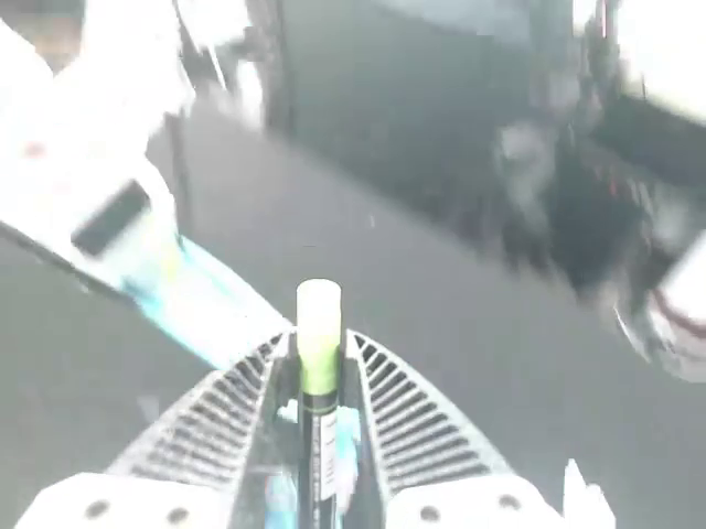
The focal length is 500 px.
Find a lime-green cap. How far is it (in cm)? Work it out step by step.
Location: (317, 294)
Endpoints: (297, 337), (340, 337)
Size in the image = 340 - 297 = 43 px
Actual size ≈ 1.1 cm
Distance from the camera = focal length · actual size / size in the image = 500 · 1.1 / 43 = 12.8 cm
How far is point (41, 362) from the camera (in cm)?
33.9
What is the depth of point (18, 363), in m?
0.34
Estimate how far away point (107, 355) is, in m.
0.35
